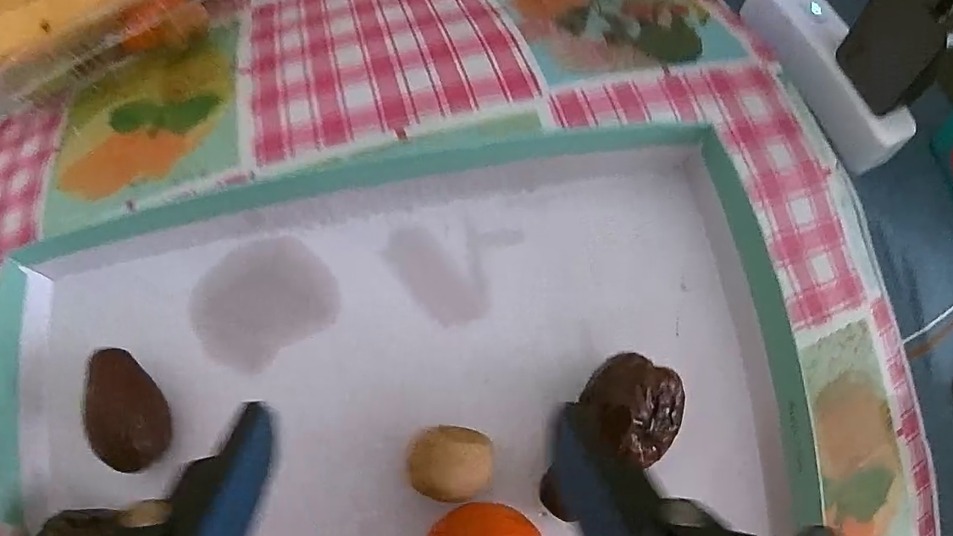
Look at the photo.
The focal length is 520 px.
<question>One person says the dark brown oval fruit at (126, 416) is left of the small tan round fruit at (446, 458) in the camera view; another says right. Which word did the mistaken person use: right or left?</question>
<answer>Right.</answer>
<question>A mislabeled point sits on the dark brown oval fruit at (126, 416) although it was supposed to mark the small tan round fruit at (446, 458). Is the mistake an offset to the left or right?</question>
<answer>Left.</answer>
